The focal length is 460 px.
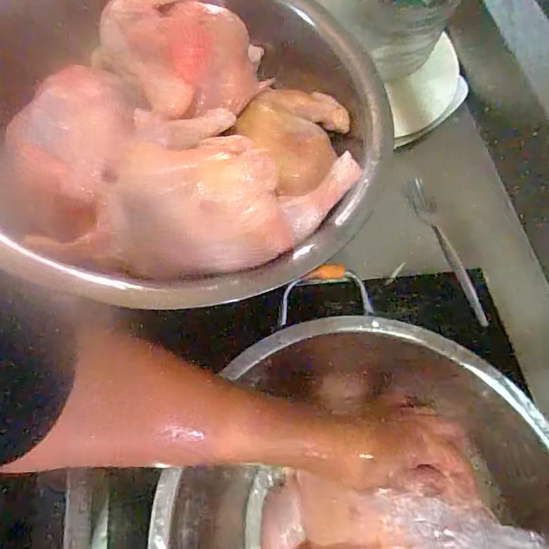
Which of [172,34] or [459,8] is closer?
[172,34]

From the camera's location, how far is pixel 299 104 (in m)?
0.468

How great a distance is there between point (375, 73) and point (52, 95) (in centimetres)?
37.9

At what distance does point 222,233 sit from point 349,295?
0.209 metres

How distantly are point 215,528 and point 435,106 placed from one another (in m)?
0.545

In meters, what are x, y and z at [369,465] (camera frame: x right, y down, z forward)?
(0.075, 0.152, 0.389)

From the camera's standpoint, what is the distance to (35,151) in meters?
0.405

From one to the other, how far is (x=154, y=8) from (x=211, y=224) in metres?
0.224

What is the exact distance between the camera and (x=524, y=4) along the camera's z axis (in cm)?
51.0

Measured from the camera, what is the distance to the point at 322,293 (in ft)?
1.567

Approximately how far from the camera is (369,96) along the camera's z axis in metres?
0.598

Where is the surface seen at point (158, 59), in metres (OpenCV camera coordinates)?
(-0.103, -0.191, 0.391)

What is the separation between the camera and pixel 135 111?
0.425 metres

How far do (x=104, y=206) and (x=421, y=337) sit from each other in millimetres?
324

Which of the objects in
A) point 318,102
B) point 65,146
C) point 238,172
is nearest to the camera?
point 238,172

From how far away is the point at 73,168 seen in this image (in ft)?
1.301

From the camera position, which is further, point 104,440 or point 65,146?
point 65,146

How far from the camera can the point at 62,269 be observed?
1.028 ft

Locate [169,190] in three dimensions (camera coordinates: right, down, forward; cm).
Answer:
(-7.4, -6.0, 31.8)

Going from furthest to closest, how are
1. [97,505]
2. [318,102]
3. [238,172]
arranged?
[318,102]
[97,505]
[238,172]

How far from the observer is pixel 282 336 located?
0.467 meters

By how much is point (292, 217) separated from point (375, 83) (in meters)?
0.326

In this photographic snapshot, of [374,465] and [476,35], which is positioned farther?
[476,35]
